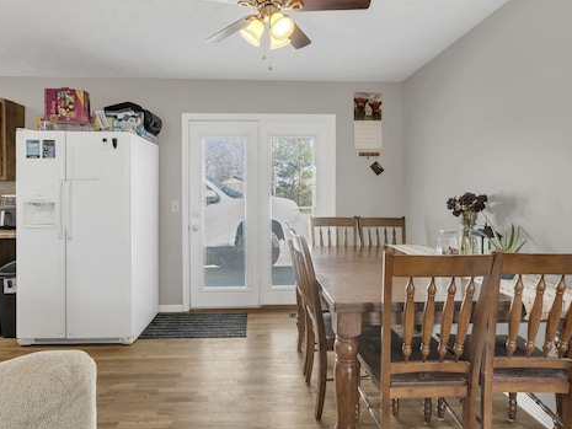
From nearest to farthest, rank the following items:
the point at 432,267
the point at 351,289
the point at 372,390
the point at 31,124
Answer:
the point at 432,267
the point at 351,289
the point at 372,390
the point at 31,124

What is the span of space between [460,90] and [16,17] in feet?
10.4

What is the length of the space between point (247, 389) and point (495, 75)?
8.42 feet

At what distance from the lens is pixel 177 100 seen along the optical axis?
3.86 meters

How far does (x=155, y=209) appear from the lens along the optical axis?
12.4 ft

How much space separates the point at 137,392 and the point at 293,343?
1.23m

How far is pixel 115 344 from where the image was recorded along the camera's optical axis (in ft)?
10.4

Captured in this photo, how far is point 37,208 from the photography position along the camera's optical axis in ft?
10.1

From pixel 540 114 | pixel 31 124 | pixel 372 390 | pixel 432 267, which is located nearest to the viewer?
pixel 432 267

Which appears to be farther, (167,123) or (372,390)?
(167,123)

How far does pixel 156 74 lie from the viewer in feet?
12.1

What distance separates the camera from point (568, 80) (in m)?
1.89

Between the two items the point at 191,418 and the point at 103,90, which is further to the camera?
the point at 103,90

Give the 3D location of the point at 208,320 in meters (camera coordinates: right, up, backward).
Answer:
(-0.74, -1.01, -3.70)

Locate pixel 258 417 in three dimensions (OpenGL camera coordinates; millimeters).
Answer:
(-149, -1117, -2150)

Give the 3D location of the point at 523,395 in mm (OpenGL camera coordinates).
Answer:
(1385, -1052, -2266)

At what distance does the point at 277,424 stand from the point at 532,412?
4.69 feet

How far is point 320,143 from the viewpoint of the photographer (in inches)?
158

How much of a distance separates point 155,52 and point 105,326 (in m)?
2.27

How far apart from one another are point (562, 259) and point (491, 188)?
123 cm

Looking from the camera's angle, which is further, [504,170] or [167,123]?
[167,123]

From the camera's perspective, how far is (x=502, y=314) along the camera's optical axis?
1584mm

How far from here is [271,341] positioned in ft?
10.5
